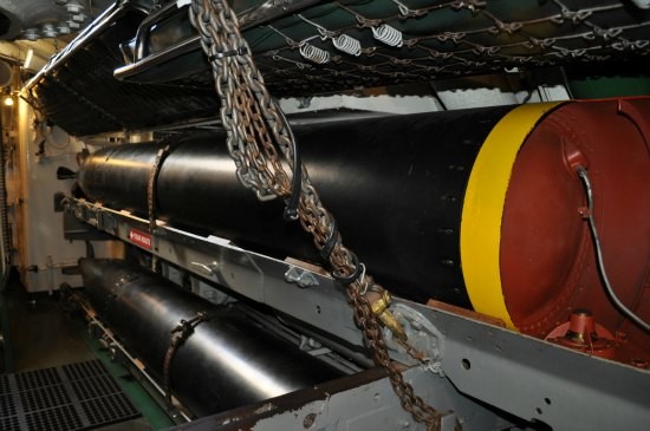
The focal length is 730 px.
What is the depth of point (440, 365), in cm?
208.2
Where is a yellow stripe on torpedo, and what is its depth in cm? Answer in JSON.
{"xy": [492, 208], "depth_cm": 184.3}
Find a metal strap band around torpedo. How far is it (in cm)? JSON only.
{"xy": [176, 345], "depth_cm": 343.2}
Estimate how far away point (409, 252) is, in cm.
207.5
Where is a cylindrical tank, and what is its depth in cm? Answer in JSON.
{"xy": [207, 351], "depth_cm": 322.8}
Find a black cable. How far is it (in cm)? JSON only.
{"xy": [296, 174], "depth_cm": 176.3}
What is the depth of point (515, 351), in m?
1.83
